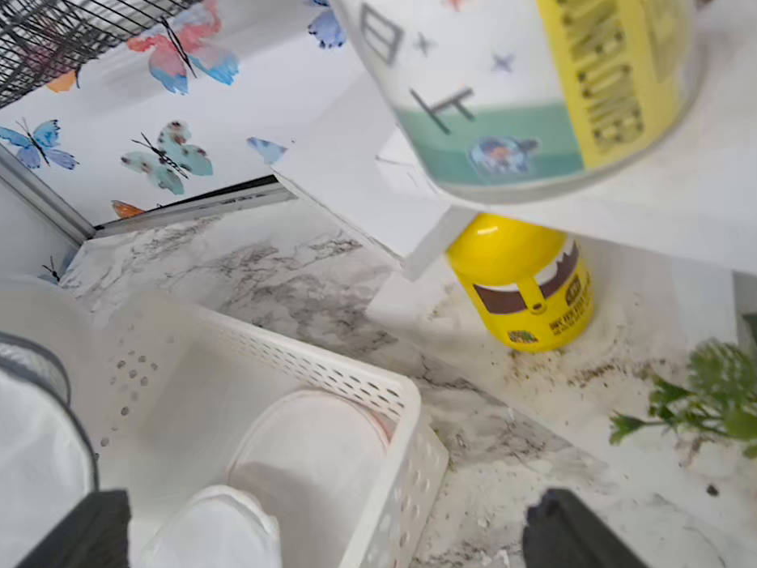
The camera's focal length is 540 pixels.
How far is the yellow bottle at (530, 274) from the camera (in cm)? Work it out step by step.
True size ≈ 6.4 cm
Edge pixels: (475, 306), (578, 248)
Apparent size = √((578 - 475)² + (306 - 248)²) = 118 px
Depth = focal length · true size / apparent size = 540 · 6.4 / 118 = 29.3 cm
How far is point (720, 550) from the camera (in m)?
0.262
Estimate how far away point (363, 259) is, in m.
0.510
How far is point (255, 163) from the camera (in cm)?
70.2
